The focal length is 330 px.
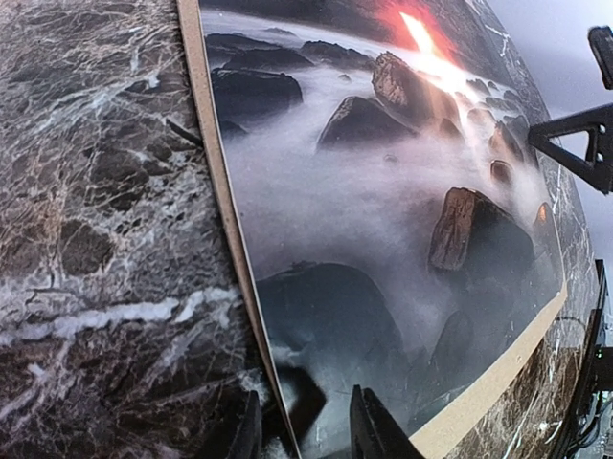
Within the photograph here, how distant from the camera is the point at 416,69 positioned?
0.170 metres

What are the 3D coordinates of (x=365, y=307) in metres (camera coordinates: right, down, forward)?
(0.026, 0.029, 0.122)

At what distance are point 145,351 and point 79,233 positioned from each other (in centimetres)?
3.9

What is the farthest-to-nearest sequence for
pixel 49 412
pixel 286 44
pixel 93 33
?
1. pixel 286 44
2. pixel 93 33
3. pixel 49 412

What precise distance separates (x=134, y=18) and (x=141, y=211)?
3.03 inches

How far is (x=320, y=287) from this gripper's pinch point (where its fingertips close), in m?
0.041

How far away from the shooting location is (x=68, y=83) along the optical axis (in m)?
0.082

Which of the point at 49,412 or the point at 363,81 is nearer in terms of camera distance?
the point at 49,412

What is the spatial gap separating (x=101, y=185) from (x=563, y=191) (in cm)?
43.3

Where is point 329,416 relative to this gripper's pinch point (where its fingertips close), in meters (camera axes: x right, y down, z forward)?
(0.009, 0.014, 0.015)

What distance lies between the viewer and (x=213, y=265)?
0.099m

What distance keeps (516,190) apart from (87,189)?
26.3 cm

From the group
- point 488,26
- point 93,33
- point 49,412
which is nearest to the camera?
point 49,412

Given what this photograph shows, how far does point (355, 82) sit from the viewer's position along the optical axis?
0.465 ft

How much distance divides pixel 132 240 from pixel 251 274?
0.127 feet

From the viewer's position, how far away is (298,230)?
11.4cm

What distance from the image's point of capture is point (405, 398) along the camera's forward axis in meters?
0.126

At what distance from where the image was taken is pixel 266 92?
0.118 m

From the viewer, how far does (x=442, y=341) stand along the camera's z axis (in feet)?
0.465

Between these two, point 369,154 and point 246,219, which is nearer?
point 246,219

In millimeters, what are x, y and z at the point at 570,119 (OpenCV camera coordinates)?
(205, -84, 179)

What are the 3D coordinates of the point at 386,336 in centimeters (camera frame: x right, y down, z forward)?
(3.6, 4.3, 12.5)

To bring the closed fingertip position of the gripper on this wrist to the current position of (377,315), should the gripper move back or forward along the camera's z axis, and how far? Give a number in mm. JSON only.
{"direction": "forward", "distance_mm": 32}

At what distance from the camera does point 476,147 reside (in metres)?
0.188

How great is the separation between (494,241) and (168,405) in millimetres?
194

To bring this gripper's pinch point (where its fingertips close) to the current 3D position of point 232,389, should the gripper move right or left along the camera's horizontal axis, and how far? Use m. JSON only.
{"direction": "left", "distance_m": 0.023}

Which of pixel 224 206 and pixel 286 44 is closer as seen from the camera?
pixel 224 206
